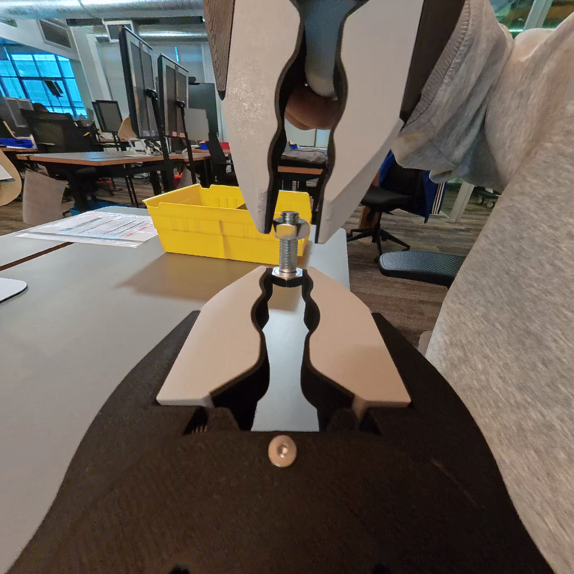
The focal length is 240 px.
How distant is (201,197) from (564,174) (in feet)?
2.046

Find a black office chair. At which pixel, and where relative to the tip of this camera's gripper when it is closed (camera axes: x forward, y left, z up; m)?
[388,201], offset (1.872, -0.851, 0.703)

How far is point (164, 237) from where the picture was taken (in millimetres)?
469

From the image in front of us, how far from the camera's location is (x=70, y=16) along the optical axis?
4.491m

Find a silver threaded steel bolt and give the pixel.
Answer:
[287,253]

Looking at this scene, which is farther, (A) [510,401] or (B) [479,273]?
(B) [479,273]

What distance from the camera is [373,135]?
9.3 centimetres

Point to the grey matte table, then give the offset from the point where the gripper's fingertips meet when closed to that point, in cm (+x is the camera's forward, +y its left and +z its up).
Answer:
(77,310), offset (18.1, 28.1, -4.1)

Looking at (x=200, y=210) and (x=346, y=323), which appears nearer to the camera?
(x=346, y=323)

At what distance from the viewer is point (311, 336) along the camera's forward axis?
0.083m

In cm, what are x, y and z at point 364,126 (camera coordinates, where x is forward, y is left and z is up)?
(9.3, -3.0, 6.2)

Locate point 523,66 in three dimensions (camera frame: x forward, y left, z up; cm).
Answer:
(21.4, -21.0, 19.6)

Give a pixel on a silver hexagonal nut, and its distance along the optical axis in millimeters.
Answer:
(291, 229), 115 millimeters

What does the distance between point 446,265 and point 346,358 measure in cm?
40.9

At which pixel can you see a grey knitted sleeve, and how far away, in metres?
(465,108), 0.237 metres

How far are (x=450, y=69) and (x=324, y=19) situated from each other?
0.558ft

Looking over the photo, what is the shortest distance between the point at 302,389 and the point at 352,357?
0.063 ft

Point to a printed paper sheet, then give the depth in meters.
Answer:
(93,225), 0.618 meters

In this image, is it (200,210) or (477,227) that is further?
(477,227)

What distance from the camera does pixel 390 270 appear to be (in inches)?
15.72

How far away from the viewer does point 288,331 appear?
1.014ft

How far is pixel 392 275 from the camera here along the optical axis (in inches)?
15.81

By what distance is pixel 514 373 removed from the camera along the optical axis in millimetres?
182
